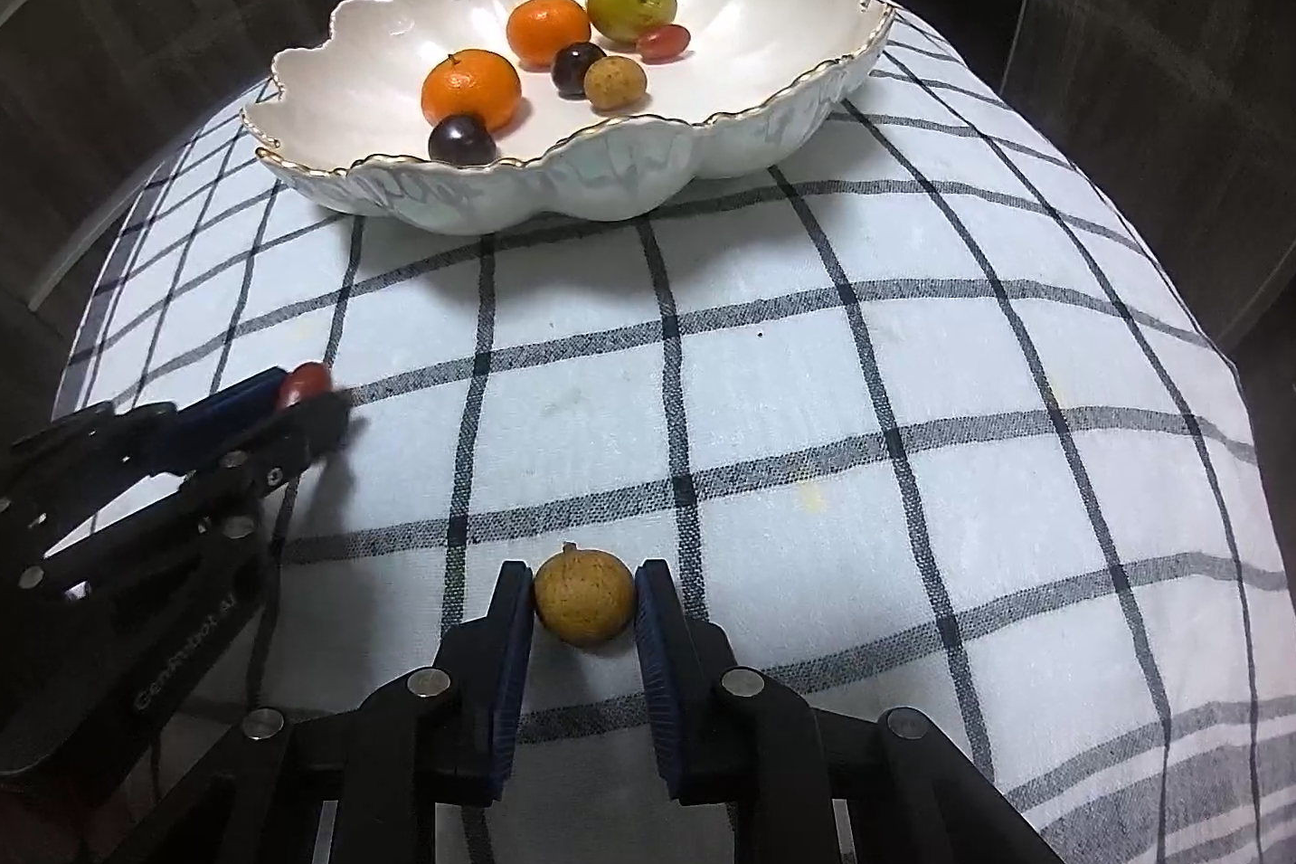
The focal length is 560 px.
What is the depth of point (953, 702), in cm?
10.2
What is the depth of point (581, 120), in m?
0.219
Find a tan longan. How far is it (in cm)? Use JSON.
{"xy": [584, 593], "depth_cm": 10.4}
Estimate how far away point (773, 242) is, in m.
0.178
